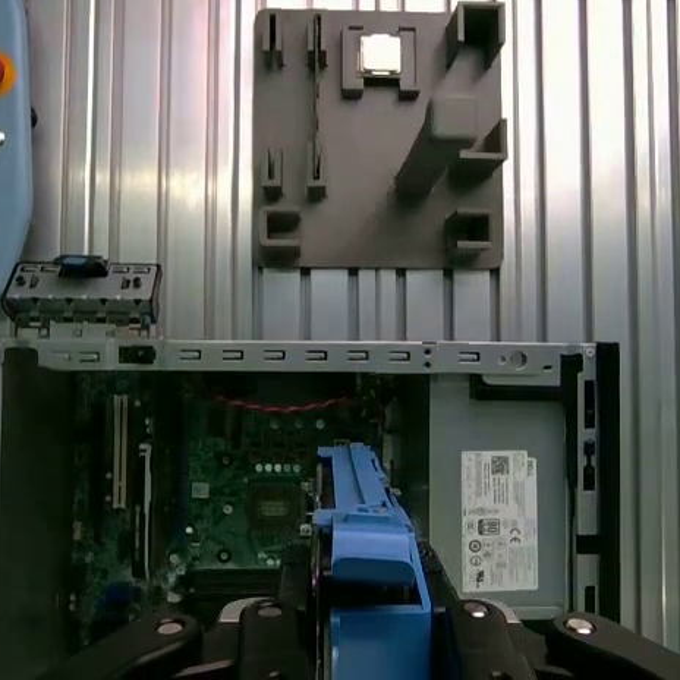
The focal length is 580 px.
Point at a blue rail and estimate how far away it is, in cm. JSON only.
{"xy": [365, 526], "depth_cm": 12.9}
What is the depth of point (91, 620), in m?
0.45
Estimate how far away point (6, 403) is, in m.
0.31
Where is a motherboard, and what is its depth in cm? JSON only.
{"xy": [242, 482], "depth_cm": 45.8}
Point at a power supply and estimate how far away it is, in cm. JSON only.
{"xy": [497, 496], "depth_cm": 32.2}
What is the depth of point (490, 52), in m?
0.47
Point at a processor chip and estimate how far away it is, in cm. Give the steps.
Position in the image: (380, 53)
Edge pixels: (381, 34), (381, 75)
Apparent size = 75 − 34 = 41 px
True size ≈ 3.4 cm
Distance = focal length × true size / apparent size = 580 × 3.4 / 41 = 48.1 cm
